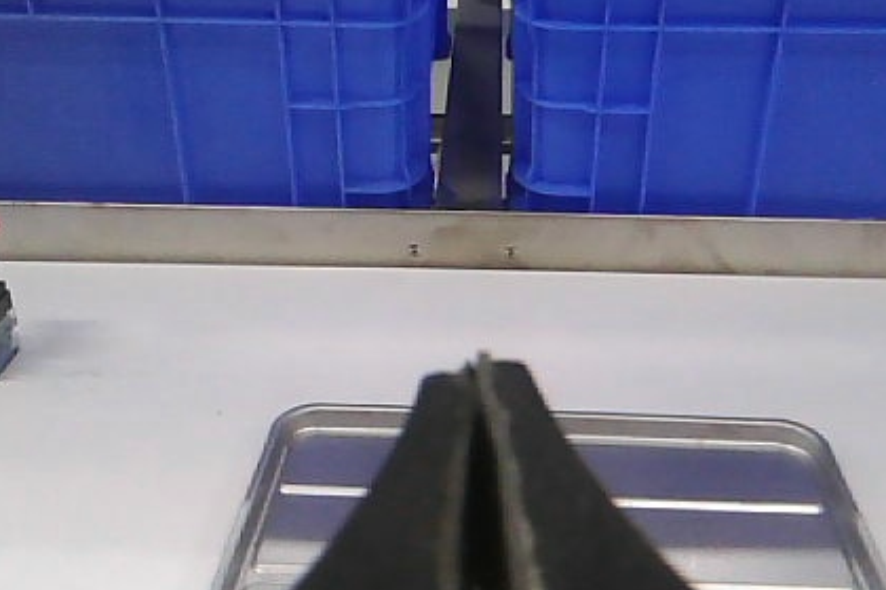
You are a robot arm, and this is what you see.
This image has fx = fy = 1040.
From where the fingers are now, what move reaches the silver tray at [743, 502]? Give all three directions. Answer in cm. A rough figure will do. Say it as you would aloud. eleven centimetres to the right, twenty centimetres down, twenty-four centimetres forward
